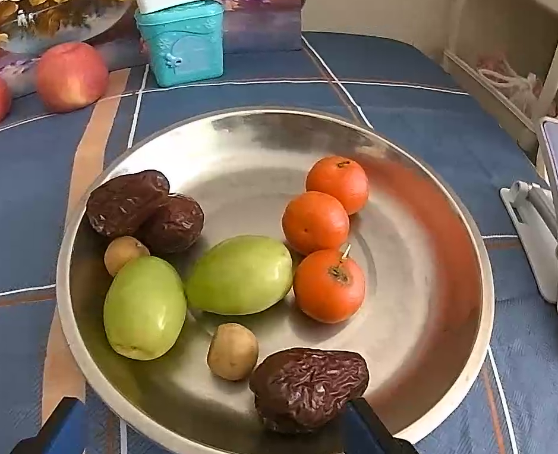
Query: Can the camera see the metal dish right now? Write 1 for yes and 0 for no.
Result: 1
